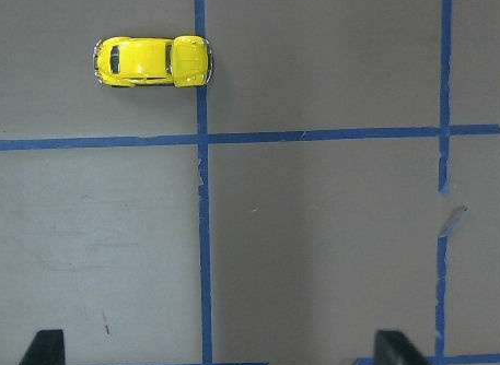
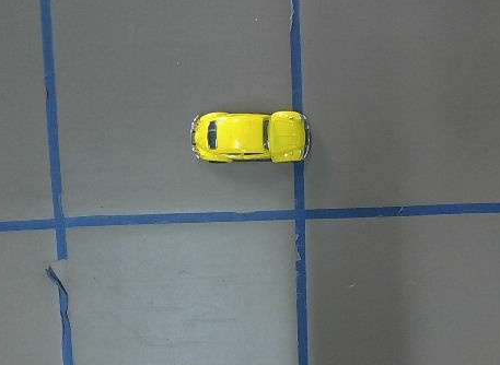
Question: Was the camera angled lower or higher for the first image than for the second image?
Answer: lower

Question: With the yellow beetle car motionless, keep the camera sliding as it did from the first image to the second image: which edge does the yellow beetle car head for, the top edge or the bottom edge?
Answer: the bottom edge

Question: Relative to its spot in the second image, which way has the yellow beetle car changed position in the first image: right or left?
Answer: left

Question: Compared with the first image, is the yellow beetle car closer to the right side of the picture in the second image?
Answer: yes

